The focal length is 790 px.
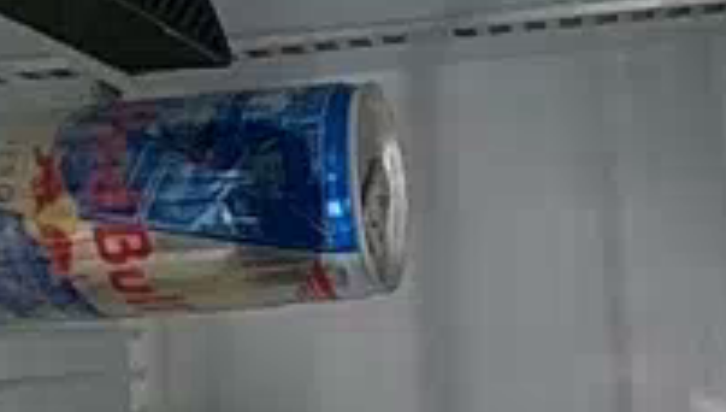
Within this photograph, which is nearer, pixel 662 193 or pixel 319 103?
pixel 319 103

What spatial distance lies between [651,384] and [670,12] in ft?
0.498

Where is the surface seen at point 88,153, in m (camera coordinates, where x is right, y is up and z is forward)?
(-0.059, 0.011, 0.190)

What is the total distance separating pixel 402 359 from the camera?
1.117 ft

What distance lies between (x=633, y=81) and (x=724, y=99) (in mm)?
39

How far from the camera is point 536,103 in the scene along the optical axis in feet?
1.103

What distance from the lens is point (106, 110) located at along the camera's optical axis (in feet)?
0.653

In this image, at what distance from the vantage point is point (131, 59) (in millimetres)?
185

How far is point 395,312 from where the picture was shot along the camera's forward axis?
34.4 cm

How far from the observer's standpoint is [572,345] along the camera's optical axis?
0.322 m

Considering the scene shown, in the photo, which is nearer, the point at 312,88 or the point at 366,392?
the point at 312,88

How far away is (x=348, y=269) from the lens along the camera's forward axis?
0.587 ft

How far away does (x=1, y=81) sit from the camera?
30.8cm

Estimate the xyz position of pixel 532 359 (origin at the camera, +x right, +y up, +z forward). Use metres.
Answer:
(0.072, -0.066, 0.326)

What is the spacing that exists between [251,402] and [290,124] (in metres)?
0.205

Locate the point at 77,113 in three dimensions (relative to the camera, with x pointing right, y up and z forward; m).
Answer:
(-0.064, 0.020, 0.201)

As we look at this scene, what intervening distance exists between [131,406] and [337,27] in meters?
0.181

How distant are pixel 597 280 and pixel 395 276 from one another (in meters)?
0.154

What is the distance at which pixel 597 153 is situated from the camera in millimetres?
328

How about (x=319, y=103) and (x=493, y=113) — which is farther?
(x=493, y=113)
